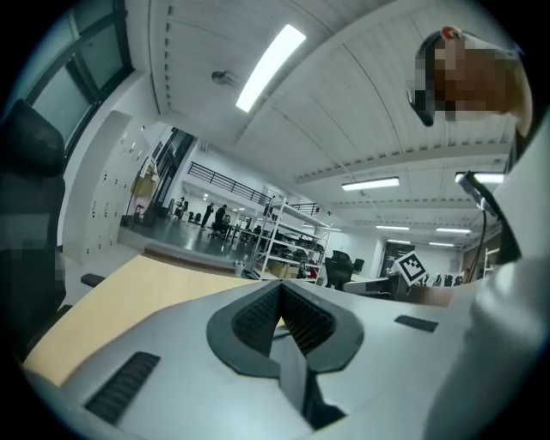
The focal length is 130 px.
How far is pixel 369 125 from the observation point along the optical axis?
4.470 ft

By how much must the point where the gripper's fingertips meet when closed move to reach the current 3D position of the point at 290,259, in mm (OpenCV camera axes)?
(323, 958, 3000)

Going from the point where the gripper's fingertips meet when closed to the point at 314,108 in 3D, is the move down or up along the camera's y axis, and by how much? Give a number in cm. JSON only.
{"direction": "up", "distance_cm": 157.3}

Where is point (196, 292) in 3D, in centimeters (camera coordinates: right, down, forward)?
(-35.1, 32.3, 46.4)

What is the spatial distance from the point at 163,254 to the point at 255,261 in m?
1.918

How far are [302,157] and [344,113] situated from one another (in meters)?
1.342

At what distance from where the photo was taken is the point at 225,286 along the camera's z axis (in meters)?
0.627

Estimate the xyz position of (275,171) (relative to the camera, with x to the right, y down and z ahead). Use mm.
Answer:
(-55, -1249, 3340)

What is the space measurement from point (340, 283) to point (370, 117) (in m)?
2.267

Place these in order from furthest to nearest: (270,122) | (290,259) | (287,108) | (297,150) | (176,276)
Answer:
(290,259) > (297,150) > (270,122) > (287,108) > (176,276)

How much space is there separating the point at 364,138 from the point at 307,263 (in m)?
3.080

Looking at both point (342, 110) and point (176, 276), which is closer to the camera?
point (176, 276)

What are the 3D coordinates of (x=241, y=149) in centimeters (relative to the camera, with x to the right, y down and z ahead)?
(-84.8, -159.3, 276.3)

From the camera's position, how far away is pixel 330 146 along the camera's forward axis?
2065 millimetres

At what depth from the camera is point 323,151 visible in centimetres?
225.4

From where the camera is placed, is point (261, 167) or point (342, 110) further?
point (261, 167)

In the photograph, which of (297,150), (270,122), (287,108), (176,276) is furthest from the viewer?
(297,150)

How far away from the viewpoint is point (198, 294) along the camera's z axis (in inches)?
17.97

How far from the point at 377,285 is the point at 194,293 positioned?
639mm

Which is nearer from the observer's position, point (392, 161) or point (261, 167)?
point (392, 161)

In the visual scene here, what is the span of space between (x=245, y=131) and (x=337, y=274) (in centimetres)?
274.2

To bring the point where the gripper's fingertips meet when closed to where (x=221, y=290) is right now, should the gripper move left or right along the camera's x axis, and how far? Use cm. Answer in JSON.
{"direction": "left", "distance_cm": 28.9}

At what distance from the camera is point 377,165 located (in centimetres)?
185.7

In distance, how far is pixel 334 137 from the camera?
182.3 cm

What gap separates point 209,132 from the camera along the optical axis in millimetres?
2320

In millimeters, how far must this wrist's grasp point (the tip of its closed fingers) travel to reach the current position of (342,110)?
2093

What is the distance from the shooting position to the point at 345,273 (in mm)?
1507
